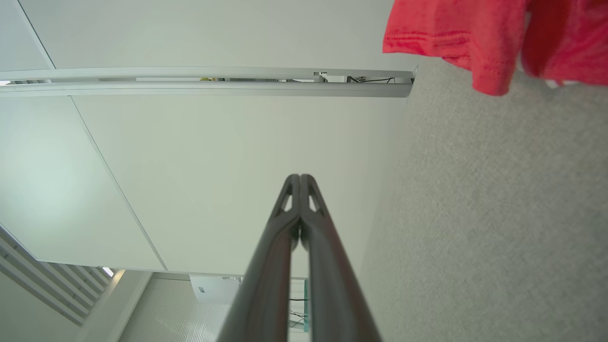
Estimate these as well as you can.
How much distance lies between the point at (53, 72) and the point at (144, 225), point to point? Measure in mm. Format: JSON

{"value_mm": 670}

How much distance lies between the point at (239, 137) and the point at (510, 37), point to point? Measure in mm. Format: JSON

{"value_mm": 717}

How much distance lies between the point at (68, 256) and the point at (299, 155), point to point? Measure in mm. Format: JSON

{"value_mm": 1490}

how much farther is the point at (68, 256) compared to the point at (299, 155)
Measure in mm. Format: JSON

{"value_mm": 467}

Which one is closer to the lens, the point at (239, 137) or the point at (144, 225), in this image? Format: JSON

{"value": "point at (239, 137)"}

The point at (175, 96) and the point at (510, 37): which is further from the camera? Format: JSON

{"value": "point at (175, 96)"}

